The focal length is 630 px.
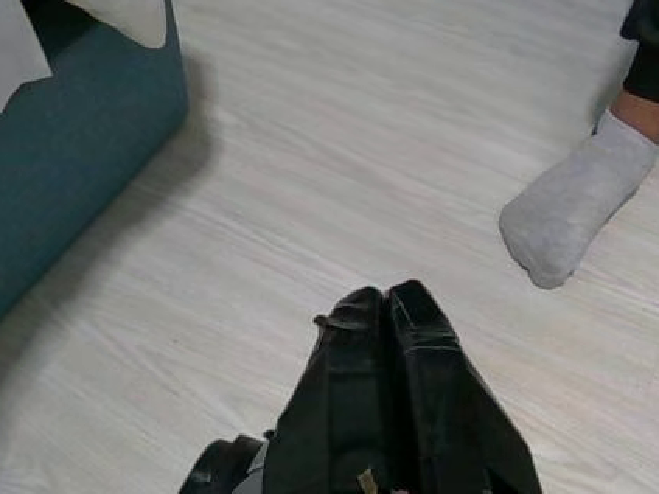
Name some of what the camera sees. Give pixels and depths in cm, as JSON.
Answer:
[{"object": "pale wood floor", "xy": [334, 135], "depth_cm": 72.8}]

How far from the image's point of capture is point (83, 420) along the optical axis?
538 millimetres

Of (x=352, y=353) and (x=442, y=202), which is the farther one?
(x=442, y=202)

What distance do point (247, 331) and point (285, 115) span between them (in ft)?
0.93

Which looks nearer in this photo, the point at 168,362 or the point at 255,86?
the point at 168,362

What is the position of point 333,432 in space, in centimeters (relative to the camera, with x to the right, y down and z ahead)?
(0.0, 2.1, 7.0)

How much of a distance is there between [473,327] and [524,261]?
90 mm

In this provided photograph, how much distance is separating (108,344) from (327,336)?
1.769 feet

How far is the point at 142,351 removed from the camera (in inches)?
22.63

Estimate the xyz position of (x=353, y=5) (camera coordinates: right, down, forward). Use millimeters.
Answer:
(32, -327, 850)

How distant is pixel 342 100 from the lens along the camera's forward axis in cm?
75.9

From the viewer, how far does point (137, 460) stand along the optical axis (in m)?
0.52

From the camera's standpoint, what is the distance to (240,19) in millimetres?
834

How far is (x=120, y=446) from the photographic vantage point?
1.727 ft

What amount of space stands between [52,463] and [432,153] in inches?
19.25

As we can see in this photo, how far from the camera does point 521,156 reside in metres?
0.71

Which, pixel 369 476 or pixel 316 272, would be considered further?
pixel 316 272

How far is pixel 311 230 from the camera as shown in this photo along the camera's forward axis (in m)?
0.66
